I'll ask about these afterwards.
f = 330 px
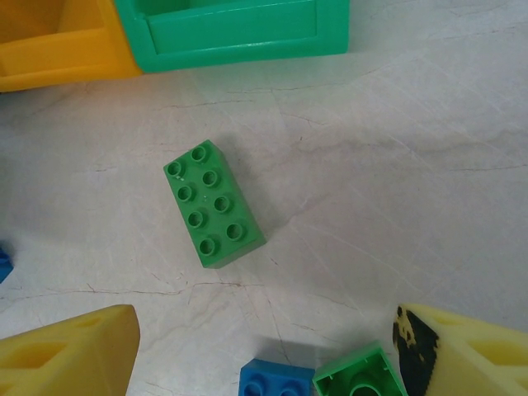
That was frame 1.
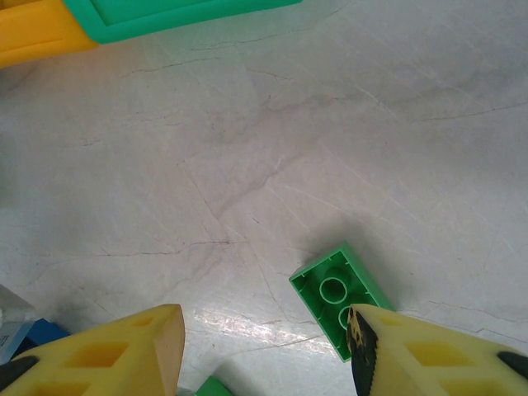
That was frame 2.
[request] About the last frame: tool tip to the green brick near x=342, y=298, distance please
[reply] It measures 0.073 m.
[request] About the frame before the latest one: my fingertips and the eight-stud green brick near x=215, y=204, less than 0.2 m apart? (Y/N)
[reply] Y
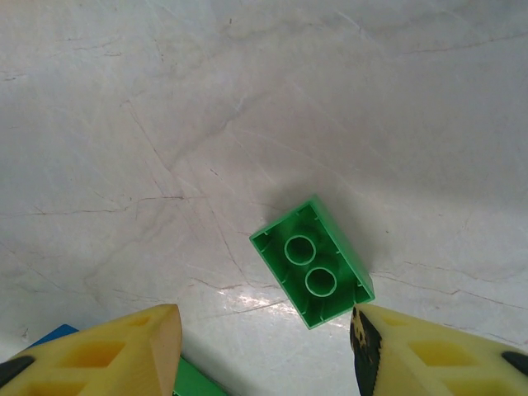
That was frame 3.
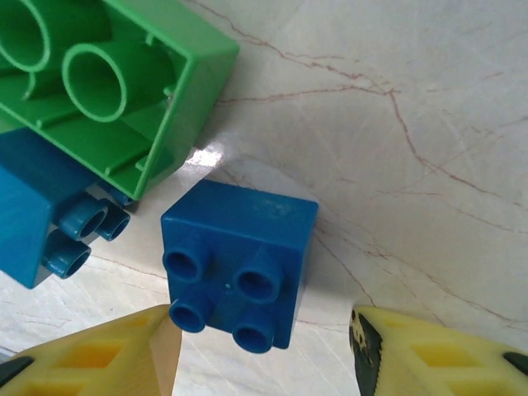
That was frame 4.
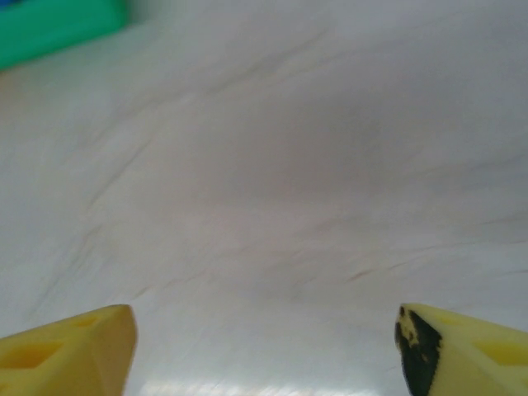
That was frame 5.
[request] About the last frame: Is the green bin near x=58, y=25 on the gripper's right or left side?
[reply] Confirmed: left.
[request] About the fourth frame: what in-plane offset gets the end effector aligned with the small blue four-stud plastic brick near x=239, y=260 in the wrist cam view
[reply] 0.006 m left and 0.031 m up in the gripper's own frame.
